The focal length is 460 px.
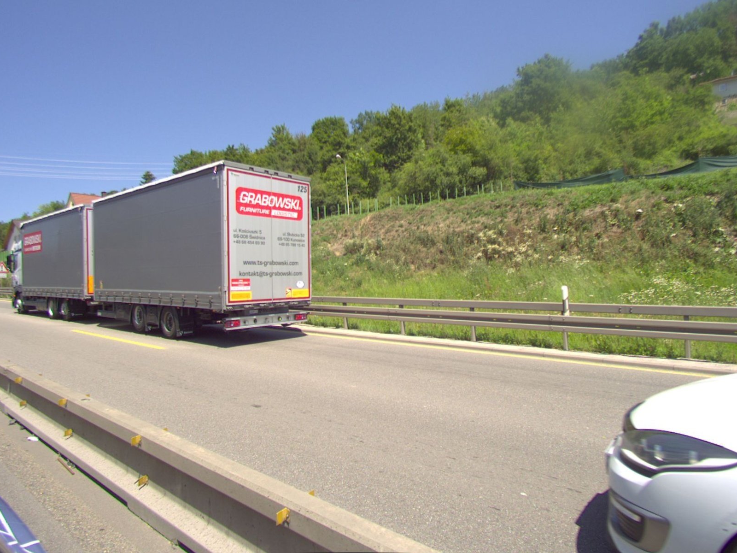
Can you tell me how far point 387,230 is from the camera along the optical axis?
28916 mm

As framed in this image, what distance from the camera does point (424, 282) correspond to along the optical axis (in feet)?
75.0

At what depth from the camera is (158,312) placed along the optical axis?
39.7ft

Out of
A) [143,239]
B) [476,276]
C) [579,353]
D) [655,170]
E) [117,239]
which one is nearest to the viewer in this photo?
[579,353]

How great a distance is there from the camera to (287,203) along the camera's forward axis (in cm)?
962

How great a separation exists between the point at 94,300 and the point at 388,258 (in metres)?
15.7

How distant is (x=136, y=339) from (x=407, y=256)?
54.0 ft

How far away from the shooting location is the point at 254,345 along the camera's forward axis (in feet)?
34.5

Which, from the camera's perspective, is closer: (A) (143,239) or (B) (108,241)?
(A) (143,239)

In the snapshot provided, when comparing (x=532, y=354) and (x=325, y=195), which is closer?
(x=532, y=354)

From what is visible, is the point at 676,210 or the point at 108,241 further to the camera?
the point at 676,210

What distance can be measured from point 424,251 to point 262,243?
1734cm

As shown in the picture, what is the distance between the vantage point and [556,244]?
21869mm

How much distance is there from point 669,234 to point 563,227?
4.56m

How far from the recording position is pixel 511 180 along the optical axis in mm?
44472

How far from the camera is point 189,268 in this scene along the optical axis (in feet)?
35.2

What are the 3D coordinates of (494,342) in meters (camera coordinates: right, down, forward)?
(2.76, 1.40, 10.18)

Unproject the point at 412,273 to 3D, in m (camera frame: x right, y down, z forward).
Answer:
(2.26, -0.17, 24.12)

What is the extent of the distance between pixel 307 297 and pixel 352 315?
8.38 ft

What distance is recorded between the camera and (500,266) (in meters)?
21.7

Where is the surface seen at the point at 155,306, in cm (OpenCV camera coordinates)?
(-561, 76, 1192)

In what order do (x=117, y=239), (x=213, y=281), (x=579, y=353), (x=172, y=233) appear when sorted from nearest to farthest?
1. (x=579, y=353)
2. (x=213, y=281)
3. (x=172, y=233)
4. (x=117, y=239)

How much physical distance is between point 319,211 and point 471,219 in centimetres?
1781
